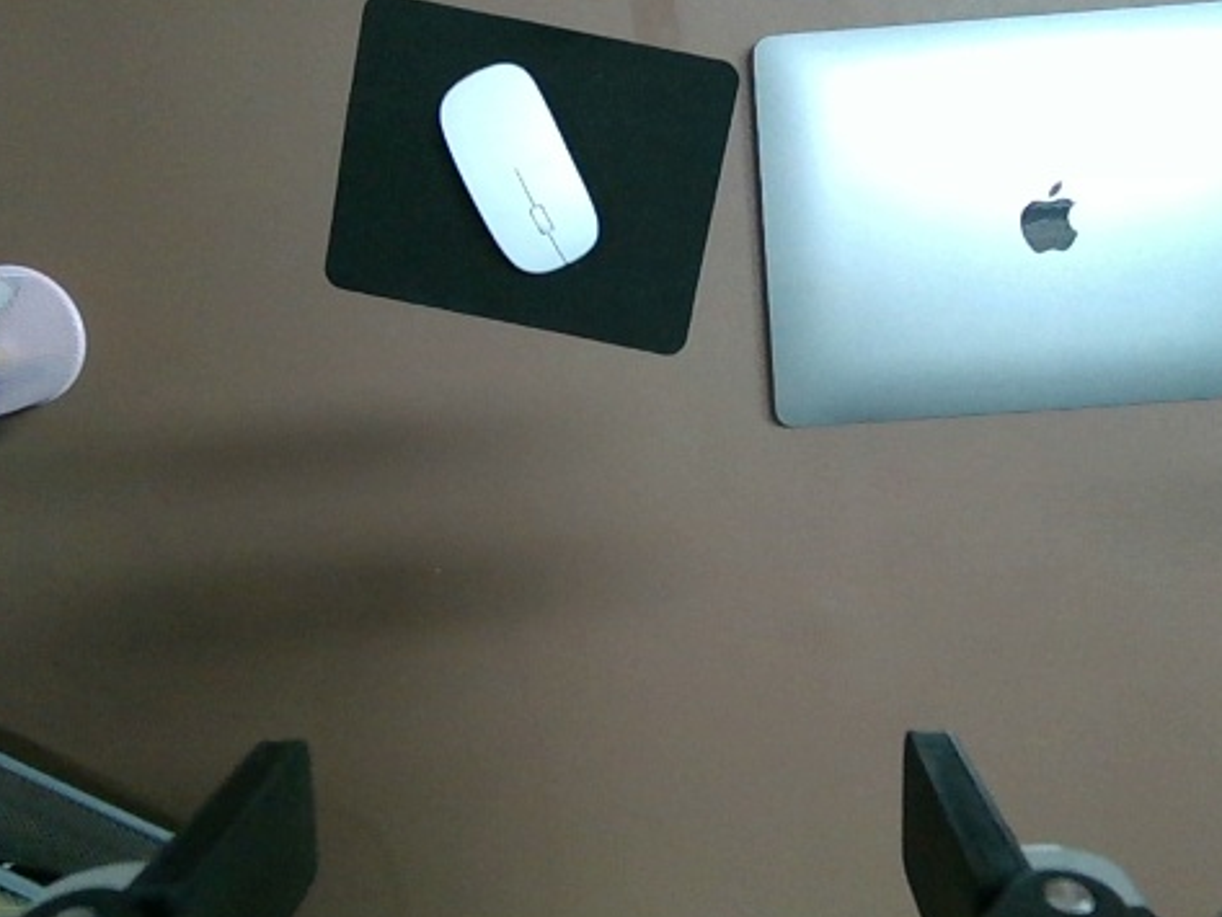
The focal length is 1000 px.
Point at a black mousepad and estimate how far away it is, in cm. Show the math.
Pixel: (644, 112)
Endpoints: (343, 136), (711, 211)
Size in pixels = √((711 - 343)² + (211 - 136)²) = 376 px
Physical size ≈ 20.5 cm
Distance = focal length · physical size / size in pixels = 1000 · 20.5 / 376 = 54.5 cm
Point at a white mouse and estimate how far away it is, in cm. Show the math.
Pixel: (510, 156)
Endpoints: (470, 74), (566, 265)
Size in pixels = √((566 - 470)² + (265 - 74)²) = 214 px
Physical size ≈ 11.1 cm
Distance = focal length · physical size / size in pixels = 1000 · 11.1 / 214 = 51.9 cm
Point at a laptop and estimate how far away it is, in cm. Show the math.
Pixel: (1026, 213)
Endpoints: (1039, 16), (1066, 407)
Size in pixels = √((1066 - 1039)² + (407 - 16)²) = 392 px
Physical size ≈ 21.0 cm
Distance = focal length · physical size / size in pixels = 1000 · 21.0 / 392 = 53.6 cm
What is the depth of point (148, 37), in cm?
54.1
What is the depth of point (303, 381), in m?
0.569
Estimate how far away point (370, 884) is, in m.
0.618
